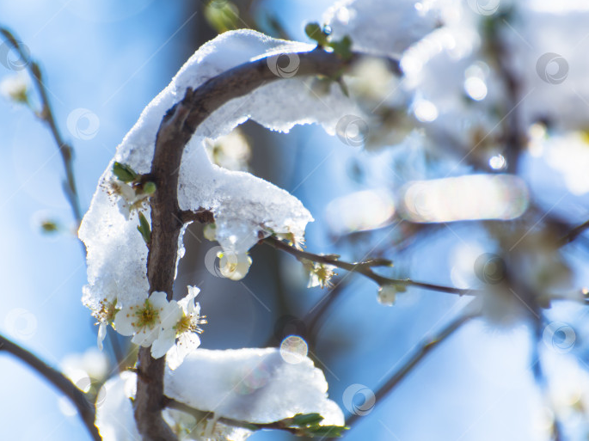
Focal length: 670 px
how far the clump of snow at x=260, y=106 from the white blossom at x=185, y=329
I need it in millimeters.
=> 60 mm
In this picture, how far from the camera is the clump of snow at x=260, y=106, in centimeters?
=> 16.9 cm
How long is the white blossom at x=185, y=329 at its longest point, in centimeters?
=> 2.2 cm
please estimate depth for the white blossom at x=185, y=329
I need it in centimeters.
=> 17.1 cm
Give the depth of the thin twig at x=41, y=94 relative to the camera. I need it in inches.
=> 8.9 in
